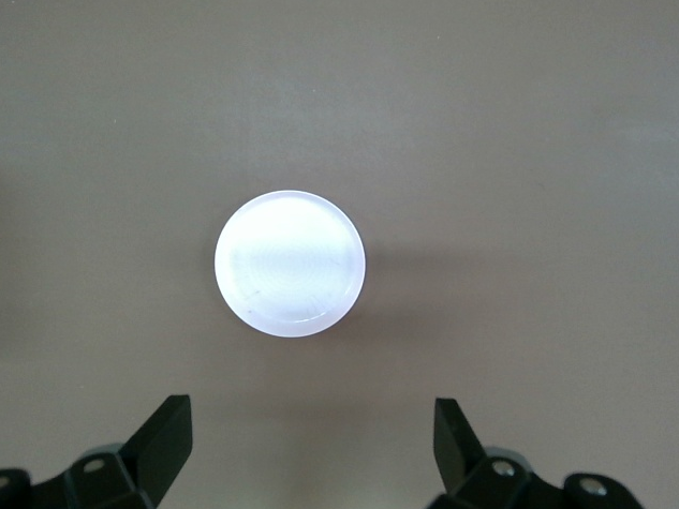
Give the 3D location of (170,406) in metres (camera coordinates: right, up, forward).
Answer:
(-0.057, -0.051, 0.138)

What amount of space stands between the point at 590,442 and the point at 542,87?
1.604ft

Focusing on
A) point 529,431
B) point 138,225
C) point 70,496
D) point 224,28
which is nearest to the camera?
point 70,496

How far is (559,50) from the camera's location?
0.50 meters

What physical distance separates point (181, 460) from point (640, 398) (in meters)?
0.65

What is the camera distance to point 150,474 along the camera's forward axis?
11.9 cm

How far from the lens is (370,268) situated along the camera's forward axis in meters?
0.54

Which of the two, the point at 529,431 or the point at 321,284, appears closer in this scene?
the point at 321,284

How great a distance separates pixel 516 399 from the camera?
0.56 metres

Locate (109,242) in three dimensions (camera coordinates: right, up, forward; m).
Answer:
(-0.289, 0.015, 0.522)

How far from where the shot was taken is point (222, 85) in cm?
49.8

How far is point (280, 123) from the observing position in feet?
1.66

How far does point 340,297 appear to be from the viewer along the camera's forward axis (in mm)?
536

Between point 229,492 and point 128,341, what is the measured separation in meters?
0.25

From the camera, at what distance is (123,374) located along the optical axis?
1.798 ft

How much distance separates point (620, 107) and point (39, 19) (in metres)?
0.71

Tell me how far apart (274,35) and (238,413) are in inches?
19.01

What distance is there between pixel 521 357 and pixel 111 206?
56.9cm

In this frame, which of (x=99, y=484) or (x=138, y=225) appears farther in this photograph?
(x=138, y=225)

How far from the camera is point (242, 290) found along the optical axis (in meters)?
0.53

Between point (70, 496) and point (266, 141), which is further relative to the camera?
point (266, 141)

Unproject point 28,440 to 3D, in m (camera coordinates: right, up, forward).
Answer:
(-0.420, -0.252, 0.558)

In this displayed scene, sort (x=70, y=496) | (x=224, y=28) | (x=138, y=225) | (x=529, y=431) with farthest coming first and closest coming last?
(x=529, y=431) → (x=138, y=225) → (x=224, y=28) → (x=70, y=496)
